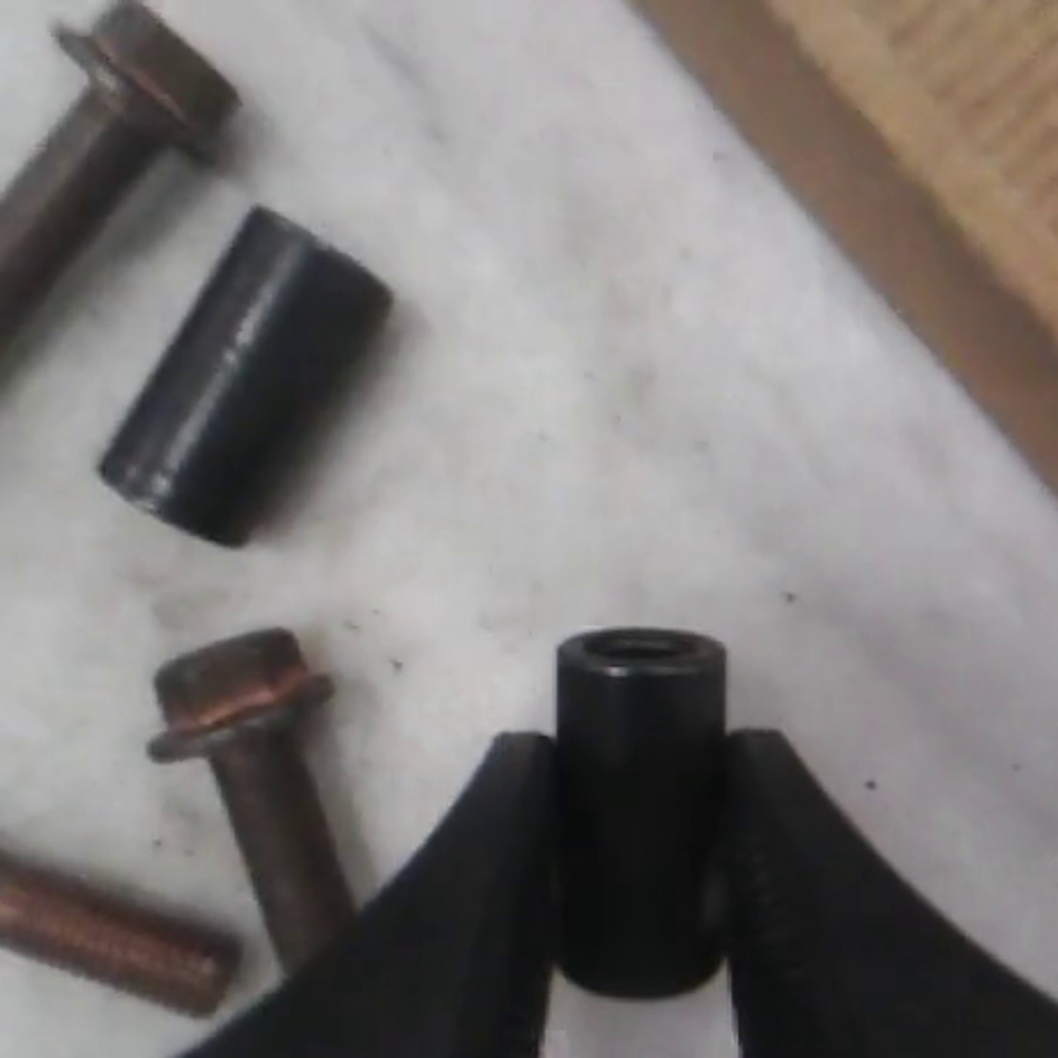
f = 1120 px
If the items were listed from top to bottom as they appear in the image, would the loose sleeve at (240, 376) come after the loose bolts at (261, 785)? No.
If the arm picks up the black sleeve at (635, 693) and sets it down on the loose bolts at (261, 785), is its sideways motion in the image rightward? No.
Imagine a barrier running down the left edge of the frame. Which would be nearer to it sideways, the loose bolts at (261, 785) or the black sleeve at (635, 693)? The loose bolts.
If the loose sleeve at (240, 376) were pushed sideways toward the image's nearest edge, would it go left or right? Left.
